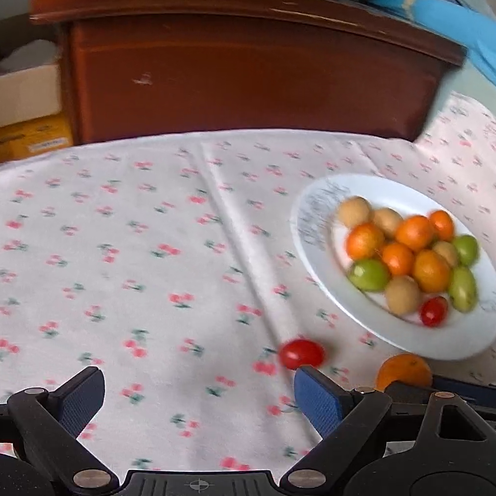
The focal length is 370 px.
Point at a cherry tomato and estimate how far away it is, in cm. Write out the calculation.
Pixel: (302, 354)
Edges: (278, 356), (325, 351)
Apparent size = sqrt((325 - 278)^2 + (356 - 351)^2) = 47 px
Real size ≈ 2.8 cm
Depth = focal length * real size / apparent size = 370 * 2.8 / 47 = 22.0 cm
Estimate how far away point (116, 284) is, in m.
0.243
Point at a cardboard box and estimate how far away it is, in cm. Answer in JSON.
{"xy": [18, 106], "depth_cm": 39.3}
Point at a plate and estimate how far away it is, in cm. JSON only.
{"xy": [465, 337], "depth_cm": 21.9}
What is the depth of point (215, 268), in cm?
25.8
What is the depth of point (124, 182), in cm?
31.4
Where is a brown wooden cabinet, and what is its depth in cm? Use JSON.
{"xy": [239, 87], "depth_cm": 33.4}
